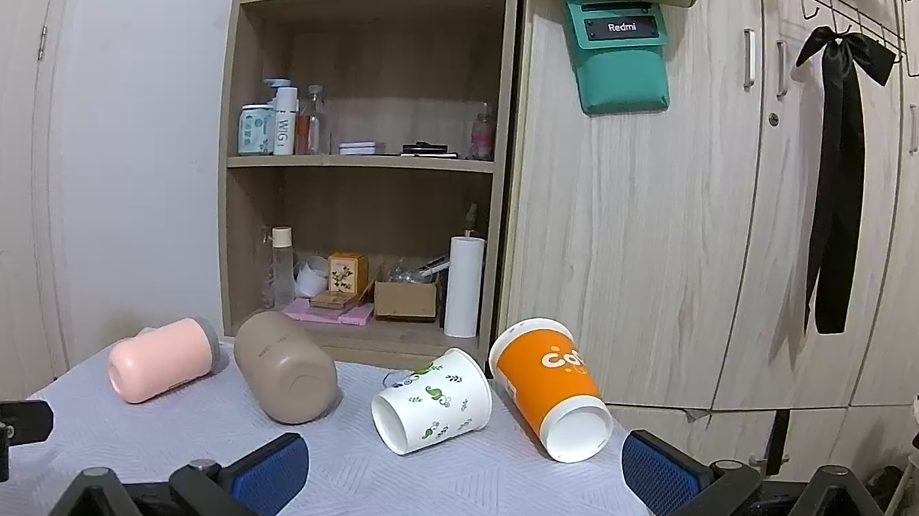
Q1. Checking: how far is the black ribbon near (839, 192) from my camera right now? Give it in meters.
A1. Roughly 0.544 m.

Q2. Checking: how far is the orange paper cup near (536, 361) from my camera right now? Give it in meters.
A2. Roughly 0.430 m.

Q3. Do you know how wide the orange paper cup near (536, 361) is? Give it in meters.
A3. Looks like 0.070 m.

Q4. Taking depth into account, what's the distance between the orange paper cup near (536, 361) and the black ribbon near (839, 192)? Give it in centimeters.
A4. Around 55.5 cm, point to point.

